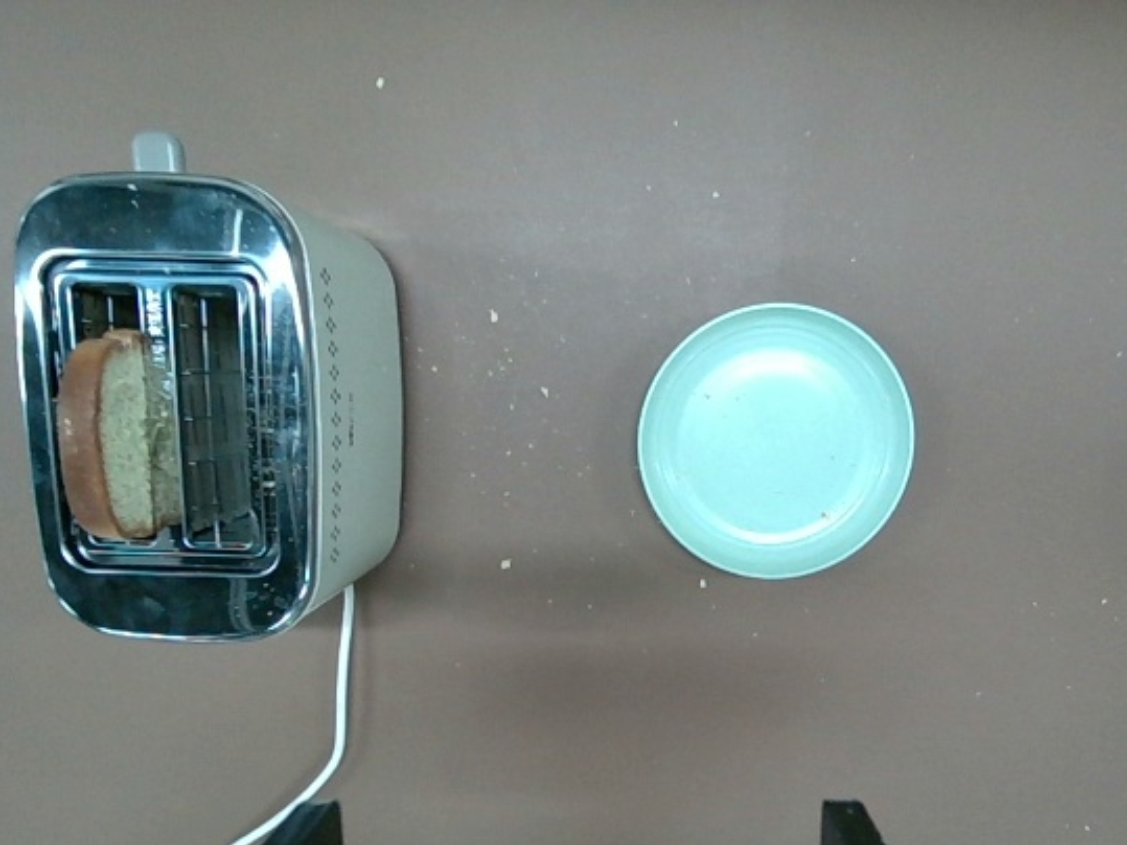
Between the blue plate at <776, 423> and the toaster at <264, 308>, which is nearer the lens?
The toaster.
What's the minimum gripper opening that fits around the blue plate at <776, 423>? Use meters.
0.198 meters.
